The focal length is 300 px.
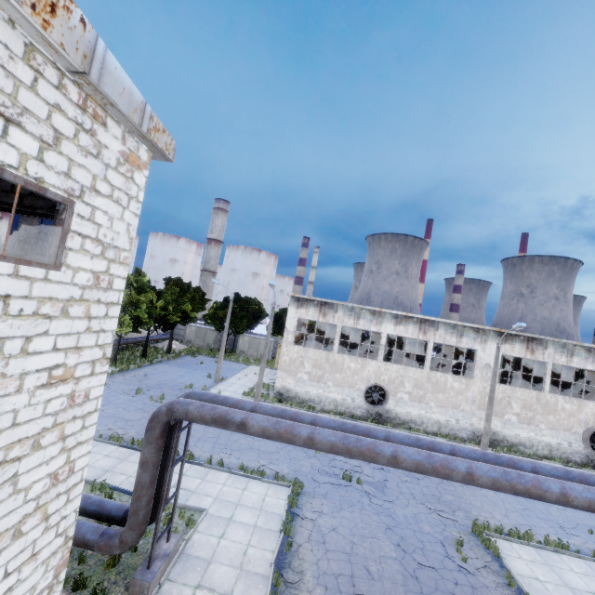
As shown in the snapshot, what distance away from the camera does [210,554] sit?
991 centimetres

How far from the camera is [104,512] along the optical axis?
30.9 ft

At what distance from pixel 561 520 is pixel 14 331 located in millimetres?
24317

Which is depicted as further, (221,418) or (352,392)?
(352,392)

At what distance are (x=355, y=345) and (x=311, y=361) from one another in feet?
62.8

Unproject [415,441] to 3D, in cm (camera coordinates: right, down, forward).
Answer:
(345, 421, 873)

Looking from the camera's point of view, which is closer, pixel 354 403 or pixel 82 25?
pixel 82 25

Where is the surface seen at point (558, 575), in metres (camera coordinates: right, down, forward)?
(10.34, 11.00, 11.80)

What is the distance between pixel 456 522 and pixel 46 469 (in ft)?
55.3

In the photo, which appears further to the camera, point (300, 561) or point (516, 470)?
point (300, 561)

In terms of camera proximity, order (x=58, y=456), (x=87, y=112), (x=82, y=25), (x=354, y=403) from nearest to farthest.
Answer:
(x=82, y=25)
(x=87, y=112)
(x=58, y=456)
(x=354, y=403)

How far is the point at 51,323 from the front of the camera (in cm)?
431

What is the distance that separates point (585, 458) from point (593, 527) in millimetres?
12080

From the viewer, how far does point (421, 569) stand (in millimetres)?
10859

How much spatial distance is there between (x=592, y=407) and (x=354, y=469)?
890 inches

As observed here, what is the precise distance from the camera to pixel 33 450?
437 centimetres

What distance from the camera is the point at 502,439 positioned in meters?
25.3

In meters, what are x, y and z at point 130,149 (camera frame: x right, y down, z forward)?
(-2.94, -2.62, 5.25)

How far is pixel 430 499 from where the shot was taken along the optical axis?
1560 centimetres

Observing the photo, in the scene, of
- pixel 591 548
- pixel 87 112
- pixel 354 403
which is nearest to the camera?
pixel 87 112

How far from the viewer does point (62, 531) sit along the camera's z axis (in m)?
5.19

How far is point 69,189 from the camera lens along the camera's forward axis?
4227 millimetres

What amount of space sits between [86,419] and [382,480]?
1631 centimetres
